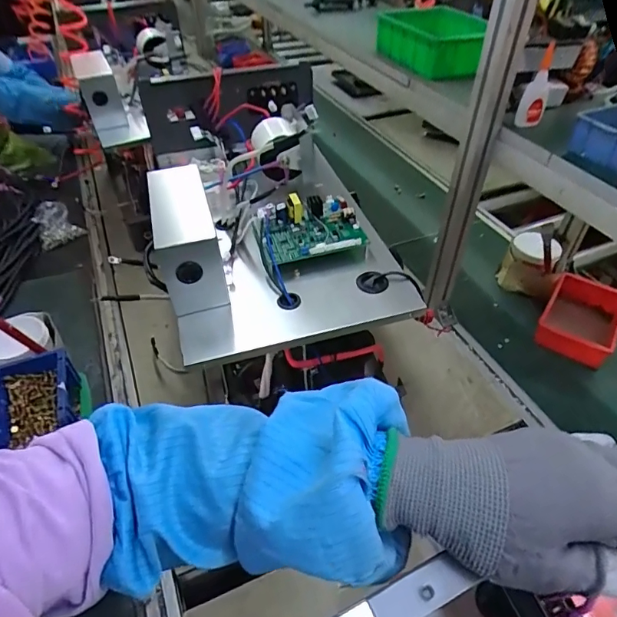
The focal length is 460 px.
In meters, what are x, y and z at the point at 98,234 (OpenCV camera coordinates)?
(-0.572, -0.202, 1.258)

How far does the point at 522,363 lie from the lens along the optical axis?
982 mm

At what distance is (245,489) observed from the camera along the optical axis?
256 millimetres

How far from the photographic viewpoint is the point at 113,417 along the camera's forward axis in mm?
294

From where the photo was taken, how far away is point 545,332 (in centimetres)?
92.0

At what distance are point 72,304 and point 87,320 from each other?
0.058 m

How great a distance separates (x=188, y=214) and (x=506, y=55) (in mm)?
583

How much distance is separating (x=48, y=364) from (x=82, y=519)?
1.762 feet

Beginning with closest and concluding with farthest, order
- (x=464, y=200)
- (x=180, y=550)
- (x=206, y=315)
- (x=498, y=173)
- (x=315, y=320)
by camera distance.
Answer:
1. (x=180, y=550)
2. (x=206, y=315)
3. (x=315, y=320)
4. (x=464, y=200)
5. (x=498, y=173)

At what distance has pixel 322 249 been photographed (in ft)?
2.129

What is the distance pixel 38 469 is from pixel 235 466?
10.5 centimetres

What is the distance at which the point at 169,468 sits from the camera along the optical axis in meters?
0.272

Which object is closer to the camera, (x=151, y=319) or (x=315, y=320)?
(x=315, y=320)

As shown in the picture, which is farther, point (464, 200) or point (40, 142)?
point (40, 142)

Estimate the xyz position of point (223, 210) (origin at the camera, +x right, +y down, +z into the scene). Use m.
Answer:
(-0.143, -0.166, 0.780)

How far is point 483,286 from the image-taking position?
107.9 centimetres

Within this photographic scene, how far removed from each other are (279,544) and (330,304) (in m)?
0.476

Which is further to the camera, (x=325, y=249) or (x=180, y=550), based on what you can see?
(x=325, y=249)

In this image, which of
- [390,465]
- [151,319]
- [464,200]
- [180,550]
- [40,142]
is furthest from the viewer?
[40,142]

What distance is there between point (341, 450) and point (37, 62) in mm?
2155

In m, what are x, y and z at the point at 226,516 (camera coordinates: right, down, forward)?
(-0.046, 0.118, 0.263)

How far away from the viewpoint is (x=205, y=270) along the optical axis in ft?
1.816

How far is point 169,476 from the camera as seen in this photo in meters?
0.272
